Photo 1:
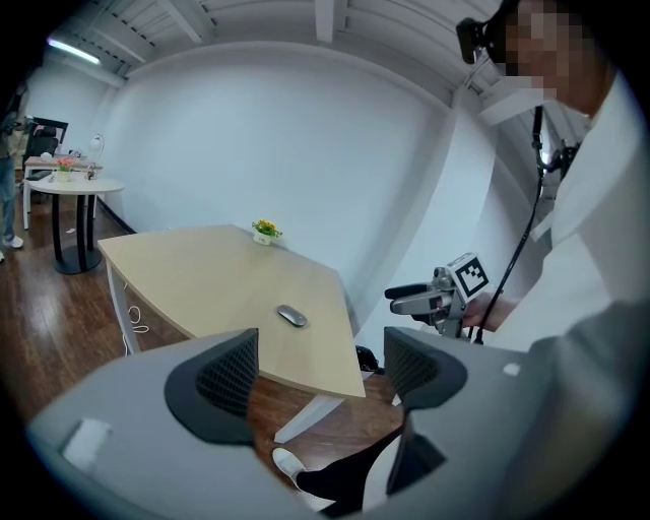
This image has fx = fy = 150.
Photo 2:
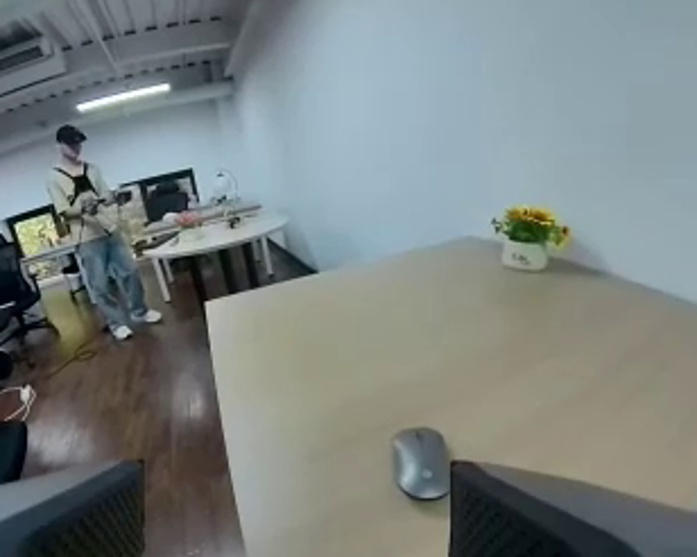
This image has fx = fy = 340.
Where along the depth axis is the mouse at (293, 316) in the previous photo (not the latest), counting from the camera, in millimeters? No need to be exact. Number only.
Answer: 472
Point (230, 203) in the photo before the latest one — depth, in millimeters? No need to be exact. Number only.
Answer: 1144
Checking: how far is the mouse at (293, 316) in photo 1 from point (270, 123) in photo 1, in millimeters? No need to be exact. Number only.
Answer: 1413
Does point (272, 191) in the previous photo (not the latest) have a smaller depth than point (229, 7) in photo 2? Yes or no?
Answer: yes
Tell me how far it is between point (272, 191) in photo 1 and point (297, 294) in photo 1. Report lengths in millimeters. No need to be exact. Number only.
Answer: 876
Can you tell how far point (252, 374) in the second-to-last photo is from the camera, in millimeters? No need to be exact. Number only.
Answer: 76
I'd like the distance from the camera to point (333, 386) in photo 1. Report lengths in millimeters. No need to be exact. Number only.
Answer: 309
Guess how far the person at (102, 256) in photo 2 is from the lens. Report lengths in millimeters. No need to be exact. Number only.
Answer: 2465
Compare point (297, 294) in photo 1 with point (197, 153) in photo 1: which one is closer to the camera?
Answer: point (297, 294) in photo 1
